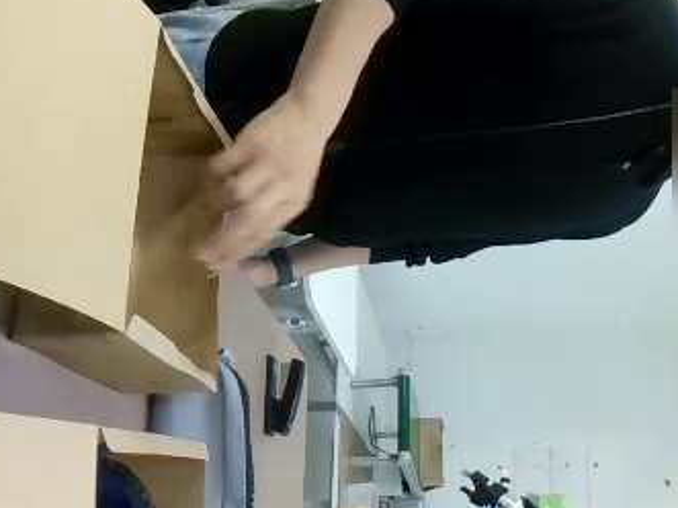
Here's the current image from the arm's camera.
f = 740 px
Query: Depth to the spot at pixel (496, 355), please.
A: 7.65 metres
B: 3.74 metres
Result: B
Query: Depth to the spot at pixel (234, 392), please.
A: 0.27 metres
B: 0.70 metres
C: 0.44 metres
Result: B
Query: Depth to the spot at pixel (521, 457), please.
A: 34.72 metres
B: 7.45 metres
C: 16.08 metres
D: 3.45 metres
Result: D
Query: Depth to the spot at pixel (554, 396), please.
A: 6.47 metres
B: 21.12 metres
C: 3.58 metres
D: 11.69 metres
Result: C
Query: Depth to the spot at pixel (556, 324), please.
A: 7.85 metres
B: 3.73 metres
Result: B
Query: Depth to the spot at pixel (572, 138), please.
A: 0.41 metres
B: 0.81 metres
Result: B
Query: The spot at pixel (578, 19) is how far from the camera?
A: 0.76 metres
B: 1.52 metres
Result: A
